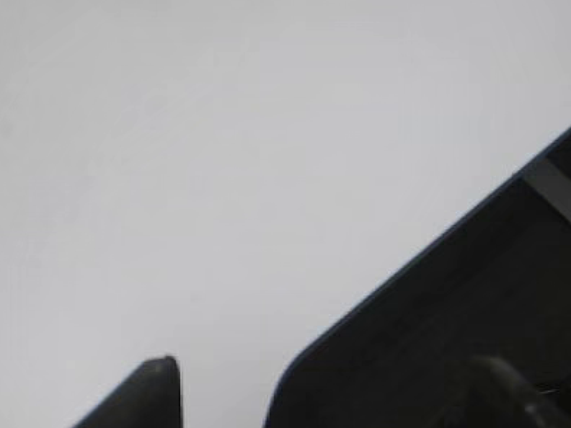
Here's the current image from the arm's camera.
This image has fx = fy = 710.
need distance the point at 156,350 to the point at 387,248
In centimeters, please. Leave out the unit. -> 12.2
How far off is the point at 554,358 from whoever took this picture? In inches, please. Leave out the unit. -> 41.3
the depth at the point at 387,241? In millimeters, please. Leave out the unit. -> 355
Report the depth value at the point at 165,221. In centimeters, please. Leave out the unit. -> 35.9
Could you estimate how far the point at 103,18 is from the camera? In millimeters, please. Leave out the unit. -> 418
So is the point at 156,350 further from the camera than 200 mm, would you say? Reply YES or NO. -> YES.
